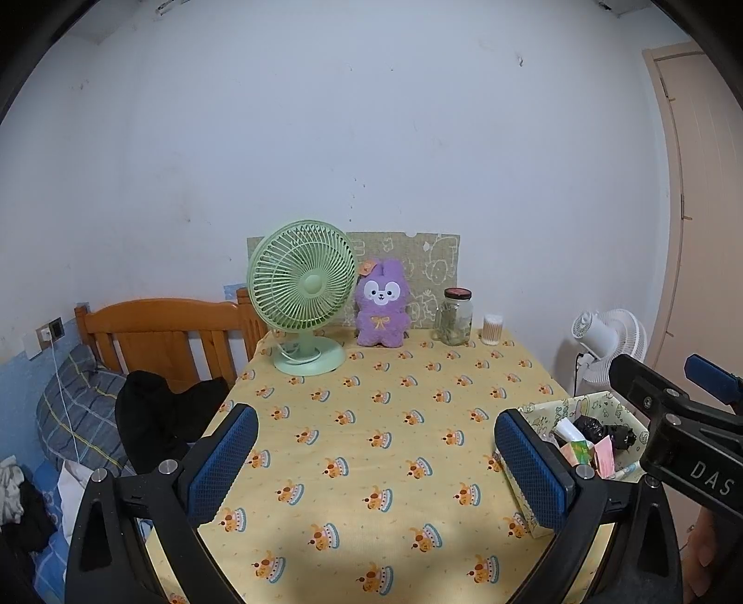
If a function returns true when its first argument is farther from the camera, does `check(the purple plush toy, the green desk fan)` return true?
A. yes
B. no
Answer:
A
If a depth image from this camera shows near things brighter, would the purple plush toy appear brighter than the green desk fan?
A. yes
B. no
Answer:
B
